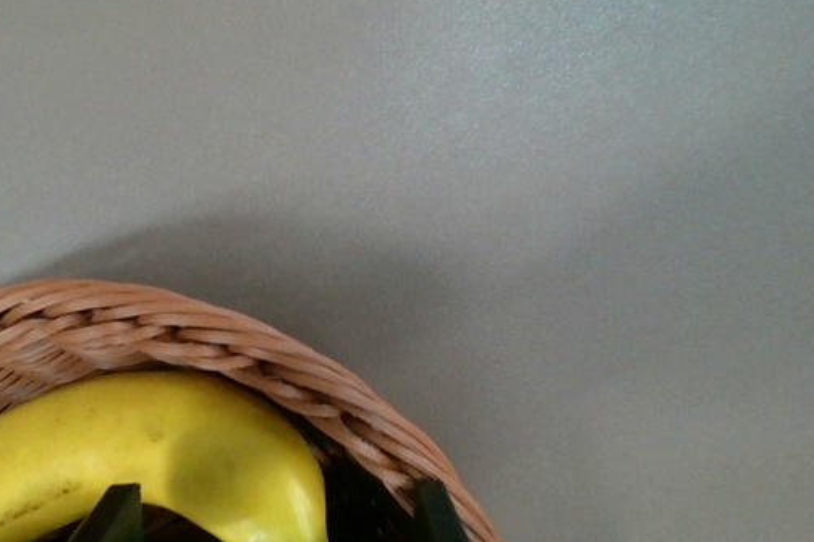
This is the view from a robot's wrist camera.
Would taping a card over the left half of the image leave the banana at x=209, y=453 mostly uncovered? No.
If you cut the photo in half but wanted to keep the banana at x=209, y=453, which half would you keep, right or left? Left.
